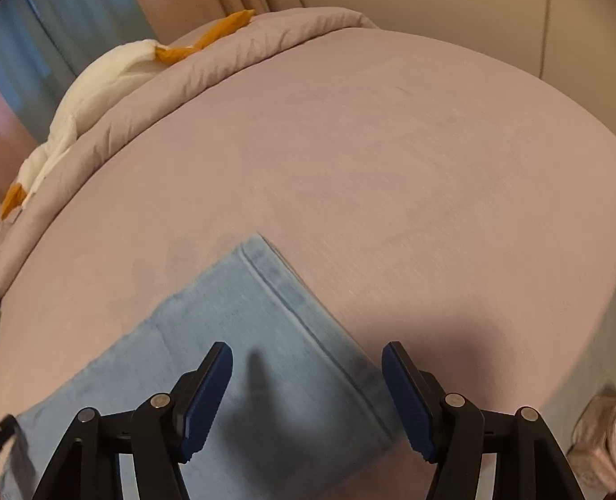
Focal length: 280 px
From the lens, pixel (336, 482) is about 9.3 cm away.
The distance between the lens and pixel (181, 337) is 15.7 cm.
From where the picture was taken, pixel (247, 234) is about 19.5 cm away.
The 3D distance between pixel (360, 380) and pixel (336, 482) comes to 5.3 cm.
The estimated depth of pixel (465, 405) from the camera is 6.4 cm.
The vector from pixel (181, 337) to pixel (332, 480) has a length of 12.3 cm.
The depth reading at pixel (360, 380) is 11.9 cm.
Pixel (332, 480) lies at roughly 9.4 cm from the camera.
